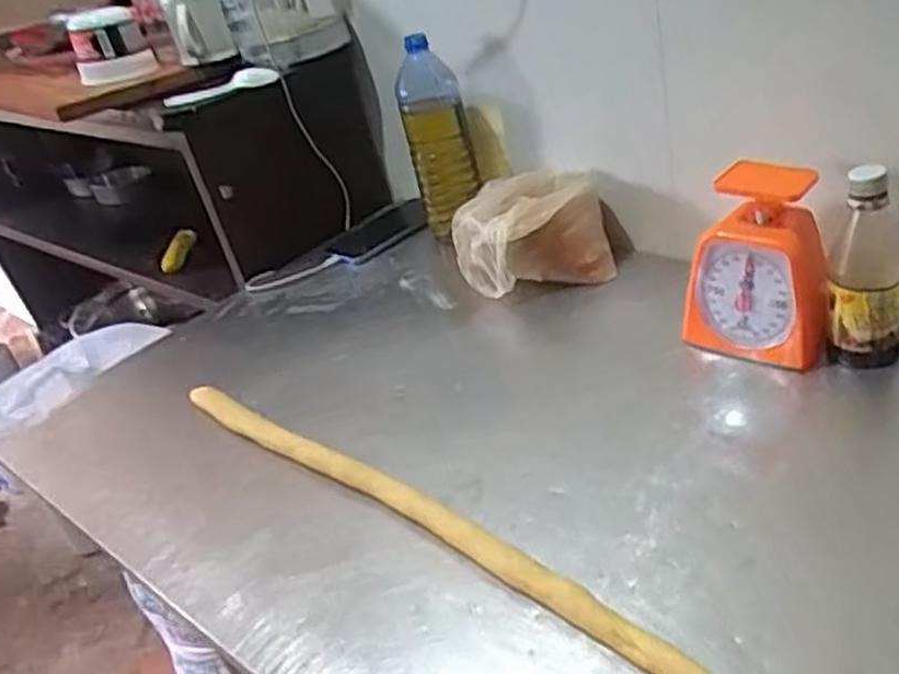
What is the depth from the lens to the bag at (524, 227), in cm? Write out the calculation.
Opposite edges: (452, 244), (604, 221)
Physical size across the line of sight ~ 17.6 cm
Size in the image = sqrt((604 - 452)**2 + (244 - 221)**2) = 154 px
Focal length ~ 820 px
Depth = focal length * physical size / size in the image = 820 * 17.6 / 154 = 93.7 cm
